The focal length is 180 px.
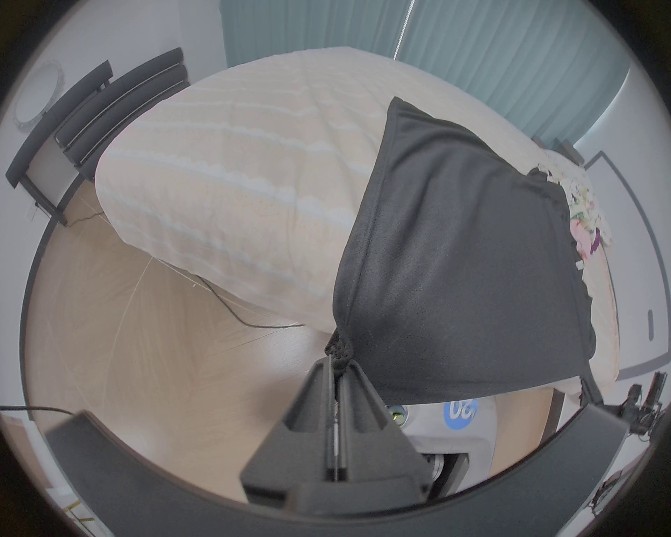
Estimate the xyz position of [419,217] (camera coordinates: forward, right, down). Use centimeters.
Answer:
(17.0, 8.7, -5.2)

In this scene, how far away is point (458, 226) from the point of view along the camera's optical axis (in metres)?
0.175

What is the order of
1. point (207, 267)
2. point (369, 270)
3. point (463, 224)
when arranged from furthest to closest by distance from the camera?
1. point (207, 267)
2. point (463, 224)
3. point (369, 270)

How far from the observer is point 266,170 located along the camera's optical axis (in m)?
0.163

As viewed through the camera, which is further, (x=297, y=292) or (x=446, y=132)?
(x=446, y=132)

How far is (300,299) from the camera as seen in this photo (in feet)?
0.676

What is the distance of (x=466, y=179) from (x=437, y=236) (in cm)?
12.4

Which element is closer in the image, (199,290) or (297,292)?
(297,292)

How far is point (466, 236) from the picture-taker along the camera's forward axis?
0.176 meters

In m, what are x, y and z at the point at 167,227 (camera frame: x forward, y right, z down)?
(0.180, -0.213, -0.053)

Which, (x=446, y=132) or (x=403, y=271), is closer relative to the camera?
(x=403, y=271)

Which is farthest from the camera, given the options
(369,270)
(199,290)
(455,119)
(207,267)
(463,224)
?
(199,290)

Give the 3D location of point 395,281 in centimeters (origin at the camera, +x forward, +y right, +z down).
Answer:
(15.1, 5.3, 1.1)

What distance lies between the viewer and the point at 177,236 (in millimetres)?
191

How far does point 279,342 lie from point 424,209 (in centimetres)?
52.6

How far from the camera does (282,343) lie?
1.733ft

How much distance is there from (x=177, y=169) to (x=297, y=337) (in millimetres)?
514

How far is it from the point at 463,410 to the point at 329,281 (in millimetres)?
376

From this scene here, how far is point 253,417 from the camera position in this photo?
429mm

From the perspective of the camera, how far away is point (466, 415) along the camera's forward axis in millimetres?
242

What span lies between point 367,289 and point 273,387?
1.710 ft

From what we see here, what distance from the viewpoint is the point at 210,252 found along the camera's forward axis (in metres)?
0.196

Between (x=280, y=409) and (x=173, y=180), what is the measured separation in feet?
1.998
